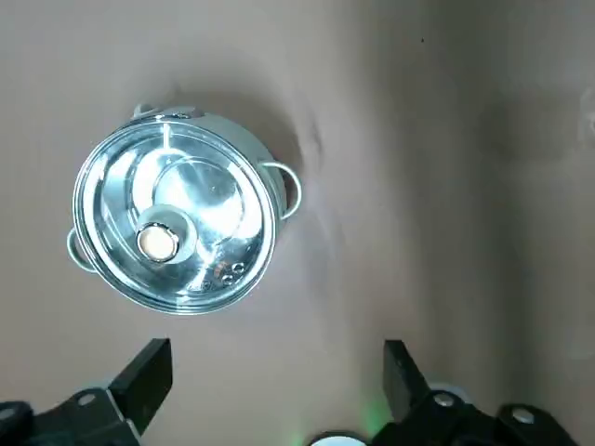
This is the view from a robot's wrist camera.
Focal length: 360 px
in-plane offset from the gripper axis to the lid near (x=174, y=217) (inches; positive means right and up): (-5.3, 1.2)
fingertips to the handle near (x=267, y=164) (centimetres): 32.5
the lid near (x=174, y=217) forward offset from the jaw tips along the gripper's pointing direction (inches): 9.8
